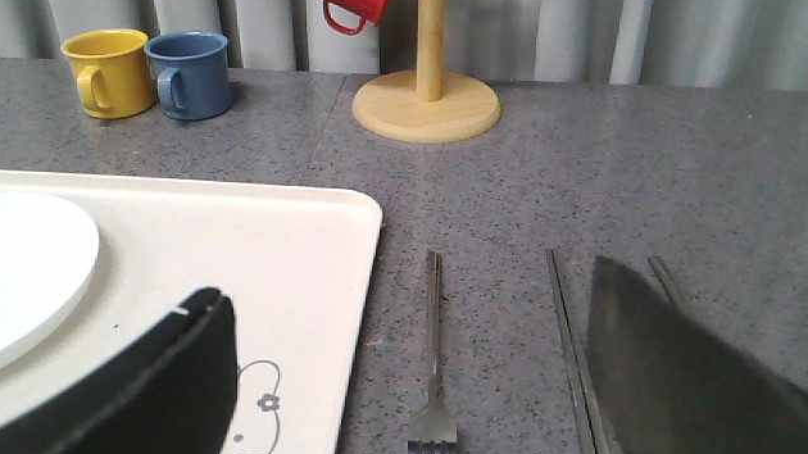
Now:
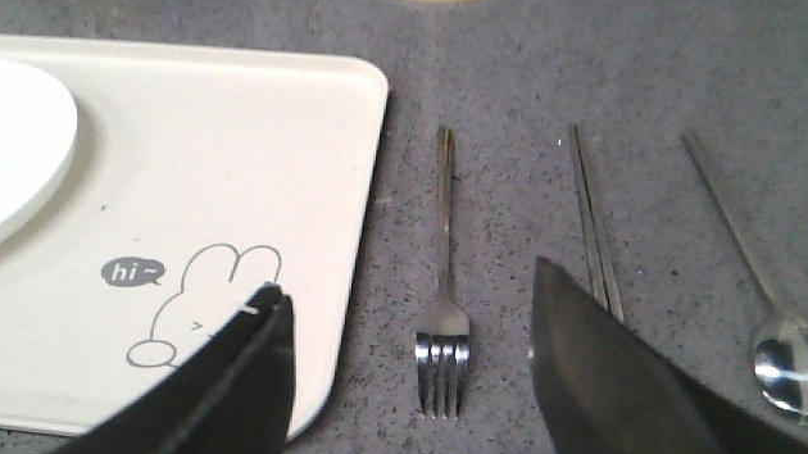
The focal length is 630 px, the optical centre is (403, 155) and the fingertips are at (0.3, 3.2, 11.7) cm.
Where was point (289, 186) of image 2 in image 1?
[289, 305]
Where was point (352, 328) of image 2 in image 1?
[346, 438]
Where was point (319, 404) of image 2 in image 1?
out of view
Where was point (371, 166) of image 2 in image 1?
[365, 286]
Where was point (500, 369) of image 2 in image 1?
out of view
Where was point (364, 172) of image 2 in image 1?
[359, 292]
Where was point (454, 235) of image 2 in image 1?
[443, 350]
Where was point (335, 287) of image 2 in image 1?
[331, 397]
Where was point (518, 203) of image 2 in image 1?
[502, 320]
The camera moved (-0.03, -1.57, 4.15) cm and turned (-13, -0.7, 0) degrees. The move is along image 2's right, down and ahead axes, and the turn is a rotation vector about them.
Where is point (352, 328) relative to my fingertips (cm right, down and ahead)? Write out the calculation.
Match in image 1: (346, 438)
Lens distortion: small
Without the rotation = (346, 438) rotated by (13, 0.7, 0) degrees = (358, 279)
Shift in y = 279 - 328 = -49 px
Pixels from centre = 279 - 155 = 124 px
Depth = (focal length * move down - pixels from centre * move ahead) / shift = (630 * (-1.57) - 124 * 4.15) / (-49) = (-989.1 - 514.6) / (-49) = -1503.7 / (-49) = 30.7 cm
Right of the camera = (x - centre x) * depth / focal length = (352 - 403) * 30.7 / 630 = -2.5 cm
Down from the camera = (y - centre y) * depth / focal length = (328 - 155) * 30.7 / 630 = 8.4 cm
From the fingertips = (right, down, depth) - fingertips = (-2.5, 8.4, 30.7) - (0.3, 3.2, 11.7) = (-2.8, 5.2, 19.0) cm
Between the fingers? no
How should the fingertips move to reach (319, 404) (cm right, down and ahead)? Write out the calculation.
Match in image 1: out of view, so can't triangulate
Depth by eye: about 25.9 cm
Right of the camera = (x - centre x) * depth / focal length = (319 - 403) * 25.9 / 630 = -3.5 cm
Down from the camera = (y - centre y) * depth / focal length = (404 - 155) * 25.9 / 630 = 10.2 cm
From the fingertips = (right, down, depth) - fingertips = (-3.5, 10.2, 25.9) - (0.3, 3.2, 11.7) = (-3.8, 7.0, 14.2) cm
Between the fingers? no
